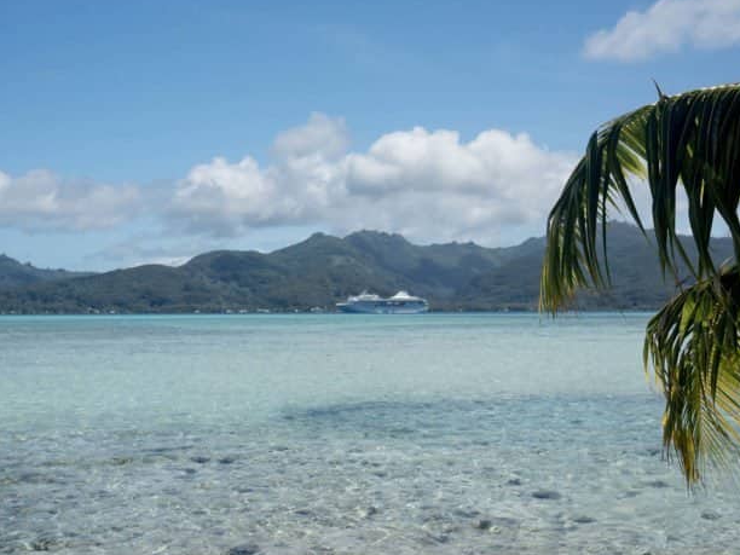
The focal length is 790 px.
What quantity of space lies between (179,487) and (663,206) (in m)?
8.43

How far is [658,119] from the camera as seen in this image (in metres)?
3.89

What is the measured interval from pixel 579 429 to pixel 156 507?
9.44 metres

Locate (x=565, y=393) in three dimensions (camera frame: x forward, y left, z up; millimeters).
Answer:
(22983, -5644, -3381)

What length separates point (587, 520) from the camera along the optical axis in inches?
346

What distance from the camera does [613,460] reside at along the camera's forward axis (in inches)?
493

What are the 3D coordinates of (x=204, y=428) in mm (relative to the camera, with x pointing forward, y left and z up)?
(16124, 3412, -3129)

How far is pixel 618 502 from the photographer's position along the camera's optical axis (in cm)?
961

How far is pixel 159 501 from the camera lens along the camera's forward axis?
9.68m

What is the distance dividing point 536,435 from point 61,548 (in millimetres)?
9725

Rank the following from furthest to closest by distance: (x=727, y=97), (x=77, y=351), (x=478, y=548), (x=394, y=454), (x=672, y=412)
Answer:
(x=77, y=351), (x=394, y=454), (x=478, y=548), (x=672, y=412), (x=727, y=97)

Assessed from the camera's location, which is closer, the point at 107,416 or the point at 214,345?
the point at 107,416

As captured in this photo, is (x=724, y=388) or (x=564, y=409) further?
(x=564, y=409)

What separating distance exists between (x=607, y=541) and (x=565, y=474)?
136 inches

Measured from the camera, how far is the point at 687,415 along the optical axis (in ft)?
16.9

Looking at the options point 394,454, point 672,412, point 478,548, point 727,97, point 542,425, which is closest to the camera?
point 727,97

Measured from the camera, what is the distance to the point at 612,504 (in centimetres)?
950

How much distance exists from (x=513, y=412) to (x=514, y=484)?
8.04m

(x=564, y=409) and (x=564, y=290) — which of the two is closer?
(x=564, y=290)

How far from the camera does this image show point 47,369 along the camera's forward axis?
32.3m

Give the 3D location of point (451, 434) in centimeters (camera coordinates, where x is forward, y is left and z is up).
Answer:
(1533, -158, -307)

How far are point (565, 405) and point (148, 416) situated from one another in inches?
404

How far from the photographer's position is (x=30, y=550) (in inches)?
297
